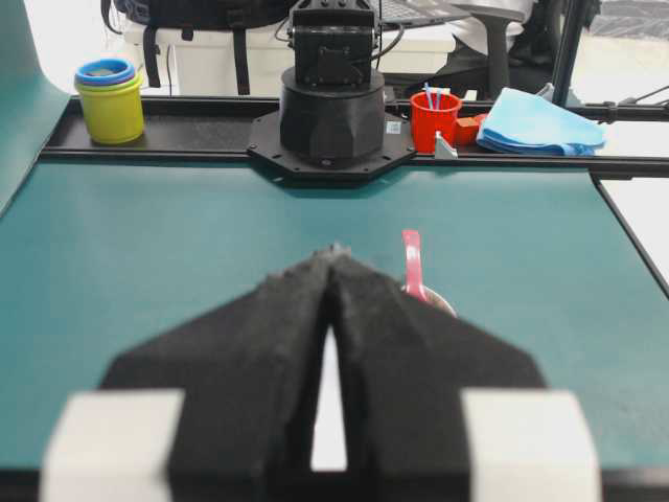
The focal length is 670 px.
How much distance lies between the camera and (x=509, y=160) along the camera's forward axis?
0.812 metres

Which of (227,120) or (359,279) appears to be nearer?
(359,279)

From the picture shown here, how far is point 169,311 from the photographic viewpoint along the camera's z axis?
22.51 inches

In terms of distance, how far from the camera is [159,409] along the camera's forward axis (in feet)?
0.208

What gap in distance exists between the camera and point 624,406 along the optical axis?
1.632 feet

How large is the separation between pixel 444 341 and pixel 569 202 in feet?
2.372

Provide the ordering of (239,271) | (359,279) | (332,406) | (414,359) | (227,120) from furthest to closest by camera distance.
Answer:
(227,120), (239,271), (332,406), (359,279), (414,359)

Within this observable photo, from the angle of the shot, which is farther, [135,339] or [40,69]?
[40,69]

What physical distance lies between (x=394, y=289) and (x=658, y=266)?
2.104ft

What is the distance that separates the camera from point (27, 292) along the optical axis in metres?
0.585

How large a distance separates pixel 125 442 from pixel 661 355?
573 millimetres

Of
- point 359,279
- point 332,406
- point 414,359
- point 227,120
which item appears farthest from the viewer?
point 227,120

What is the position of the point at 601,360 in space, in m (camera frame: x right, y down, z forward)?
(0.226, 0.093, 0.538)

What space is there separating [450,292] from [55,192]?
0.440m

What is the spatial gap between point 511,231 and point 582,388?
21.9cm

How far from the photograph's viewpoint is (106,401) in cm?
6.5

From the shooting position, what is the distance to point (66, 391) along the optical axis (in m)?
0.493

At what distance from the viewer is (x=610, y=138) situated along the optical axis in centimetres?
90.0

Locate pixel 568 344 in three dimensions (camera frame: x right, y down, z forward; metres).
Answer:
(0.204, 0.082, 0.552)

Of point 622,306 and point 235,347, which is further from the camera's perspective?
point 622,306

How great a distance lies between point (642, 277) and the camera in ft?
2.076

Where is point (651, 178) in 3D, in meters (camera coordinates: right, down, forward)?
(0.412, -0.085, 0.829)

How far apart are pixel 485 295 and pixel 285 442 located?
55.2cm
